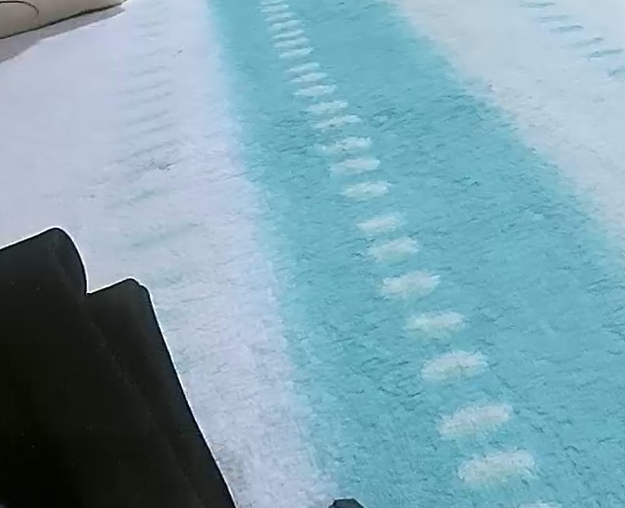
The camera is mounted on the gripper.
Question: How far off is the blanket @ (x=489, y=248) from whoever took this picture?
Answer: 21.9 centimetres

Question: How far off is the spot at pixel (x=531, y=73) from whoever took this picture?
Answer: 32.1 centimetres

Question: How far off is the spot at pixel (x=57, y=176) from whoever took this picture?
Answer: 29.8 centimetres

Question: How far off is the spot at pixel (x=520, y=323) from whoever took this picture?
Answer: 19.1 centimetres

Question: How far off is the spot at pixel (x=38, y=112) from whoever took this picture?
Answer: 36.3 centimetres

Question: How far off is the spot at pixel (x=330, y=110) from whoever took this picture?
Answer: 31.0 centimetres

